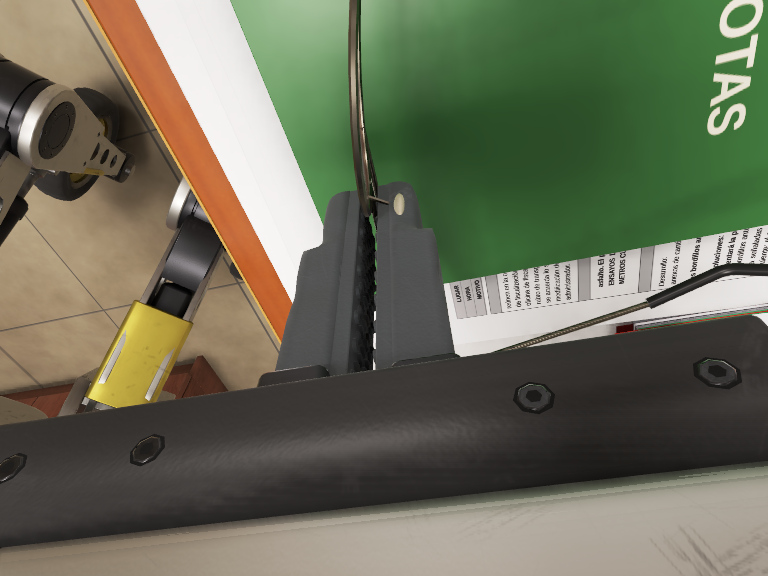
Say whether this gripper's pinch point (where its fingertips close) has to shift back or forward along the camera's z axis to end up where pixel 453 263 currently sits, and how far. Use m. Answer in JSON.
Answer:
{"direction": "forward", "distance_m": 0.063}

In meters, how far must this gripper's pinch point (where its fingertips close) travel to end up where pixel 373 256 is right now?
0.015

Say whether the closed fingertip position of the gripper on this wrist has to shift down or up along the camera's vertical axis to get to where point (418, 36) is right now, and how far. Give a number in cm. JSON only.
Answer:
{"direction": "up", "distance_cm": 5.9}

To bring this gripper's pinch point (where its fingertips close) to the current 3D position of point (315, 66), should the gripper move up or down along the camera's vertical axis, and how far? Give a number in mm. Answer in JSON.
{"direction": "up", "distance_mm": 53}

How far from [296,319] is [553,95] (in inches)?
4.89

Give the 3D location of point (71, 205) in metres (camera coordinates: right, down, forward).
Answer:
(-0.705, -0.186, 1.112)

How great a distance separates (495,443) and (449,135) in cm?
14.4

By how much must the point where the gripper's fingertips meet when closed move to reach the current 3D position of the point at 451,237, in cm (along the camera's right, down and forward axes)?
(3.1, 0.1, 5.5)

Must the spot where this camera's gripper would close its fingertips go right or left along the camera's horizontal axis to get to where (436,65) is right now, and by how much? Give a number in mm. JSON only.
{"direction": "right", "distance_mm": 20}

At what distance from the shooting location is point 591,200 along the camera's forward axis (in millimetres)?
192

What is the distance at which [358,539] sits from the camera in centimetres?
4.9

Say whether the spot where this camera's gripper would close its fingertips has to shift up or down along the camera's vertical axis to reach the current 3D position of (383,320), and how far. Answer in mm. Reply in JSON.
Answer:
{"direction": "down", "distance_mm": 29}

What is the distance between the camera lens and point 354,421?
62mm

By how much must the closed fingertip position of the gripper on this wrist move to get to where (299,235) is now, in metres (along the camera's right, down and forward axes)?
(-0.036, -0.002, 0.073)

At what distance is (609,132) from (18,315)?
1595 mm

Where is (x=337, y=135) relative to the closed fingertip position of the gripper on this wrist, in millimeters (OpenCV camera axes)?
(-15, -34, 30)

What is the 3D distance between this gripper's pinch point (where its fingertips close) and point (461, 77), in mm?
58

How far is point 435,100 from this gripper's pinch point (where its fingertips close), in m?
0.052

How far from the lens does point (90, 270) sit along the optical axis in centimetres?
122.9

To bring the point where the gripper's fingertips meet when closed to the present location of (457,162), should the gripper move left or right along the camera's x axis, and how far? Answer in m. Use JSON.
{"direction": "right", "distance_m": 0.030}
